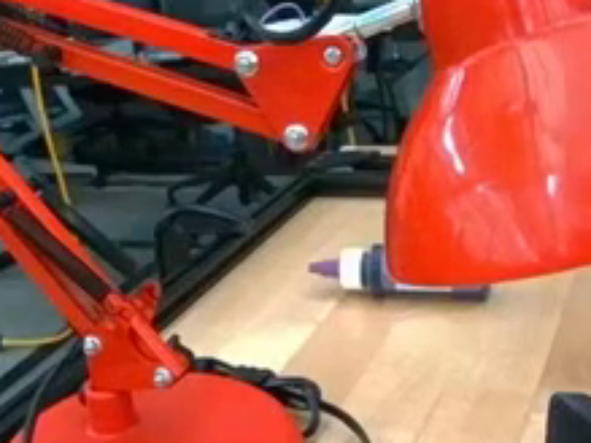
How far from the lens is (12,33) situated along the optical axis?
13.59 inches

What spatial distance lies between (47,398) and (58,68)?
19.7 centimetres

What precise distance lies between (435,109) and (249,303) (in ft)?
1.153

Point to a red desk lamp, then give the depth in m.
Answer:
(500,58), 0.270 m

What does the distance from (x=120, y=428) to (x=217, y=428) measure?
0.151 ft

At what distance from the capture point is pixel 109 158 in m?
3.723

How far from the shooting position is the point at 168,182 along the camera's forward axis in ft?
12.289

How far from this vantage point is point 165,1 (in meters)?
2.625

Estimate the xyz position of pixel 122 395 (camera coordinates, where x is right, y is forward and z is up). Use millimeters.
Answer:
(-81, 398, -81)

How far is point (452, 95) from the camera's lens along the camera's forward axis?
279 mm

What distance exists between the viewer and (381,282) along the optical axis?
596 mm

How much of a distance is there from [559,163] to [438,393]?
0.247 metres

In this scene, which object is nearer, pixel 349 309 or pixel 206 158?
pixel 349 309

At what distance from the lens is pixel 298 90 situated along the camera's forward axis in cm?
31.6

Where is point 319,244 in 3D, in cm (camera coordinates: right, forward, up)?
(1.7, 71.5, -1.9)

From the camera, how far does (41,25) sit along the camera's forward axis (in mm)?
347

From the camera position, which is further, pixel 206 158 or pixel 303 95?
pixel 206 158

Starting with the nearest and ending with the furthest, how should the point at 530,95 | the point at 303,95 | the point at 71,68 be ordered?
the point at 530,95, the point at 303,95, the point at 71,68
